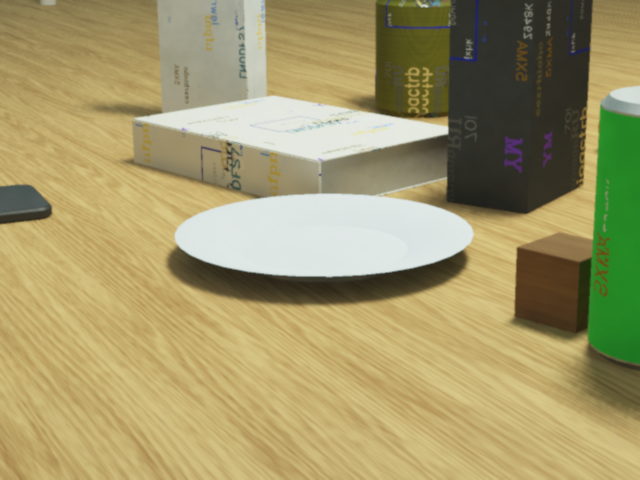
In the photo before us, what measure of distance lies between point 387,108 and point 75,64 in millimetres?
511

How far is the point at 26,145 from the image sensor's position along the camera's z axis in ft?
3.479

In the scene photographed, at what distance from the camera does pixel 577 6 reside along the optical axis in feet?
2.776

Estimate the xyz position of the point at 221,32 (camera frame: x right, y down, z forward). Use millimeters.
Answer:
(-88, -185, 1110)

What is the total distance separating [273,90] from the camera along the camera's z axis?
1321 millimetres

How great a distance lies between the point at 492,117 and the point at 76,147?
0.390 m

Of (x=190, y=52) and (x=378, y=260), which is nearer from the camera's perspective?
(x=378, y=260)

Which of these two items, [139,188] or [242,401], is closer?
[242,401]

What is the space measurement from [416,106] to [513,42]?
0.350 metres

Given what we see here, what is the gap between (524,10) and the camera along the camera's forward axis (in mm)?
796

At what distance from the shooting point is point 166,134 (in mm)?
954

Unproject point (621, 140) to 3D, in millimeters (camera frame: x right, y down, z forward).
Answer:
(132, -43, 544)

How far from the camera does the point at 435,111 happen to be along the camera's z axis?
3.791 feet

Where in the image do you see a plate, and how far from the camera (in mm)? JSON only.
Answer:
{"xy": [324, 236], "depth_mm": 770}

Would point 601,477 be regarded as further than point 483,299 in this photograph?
No

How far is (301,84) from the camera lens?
4.451 feet

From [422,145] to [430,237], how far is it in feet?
0.569

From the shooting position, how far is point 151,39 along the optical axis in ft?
5.729
